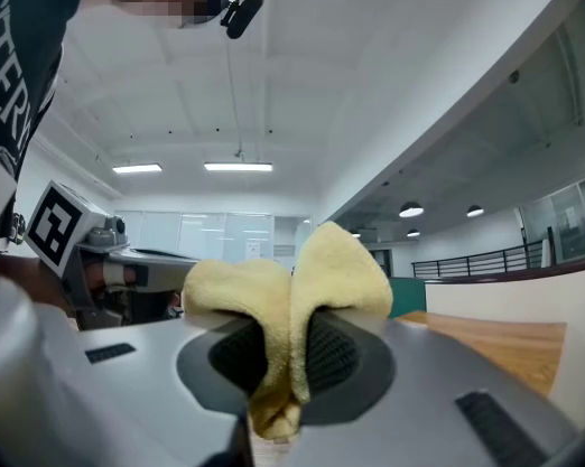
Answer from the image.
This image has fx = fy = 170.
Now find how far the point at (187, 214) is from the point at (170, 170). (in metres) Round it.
1.32 metres
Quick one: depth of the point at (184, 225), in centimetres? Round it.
340 centimetres
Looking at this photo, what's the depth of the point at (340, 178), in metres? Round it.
2.83 metres
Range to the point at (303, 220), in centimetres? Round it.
415 centimetres
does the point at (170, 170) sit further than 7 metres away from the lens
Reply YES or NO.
NO
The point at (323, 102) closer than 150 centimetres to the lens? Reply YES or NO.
NO
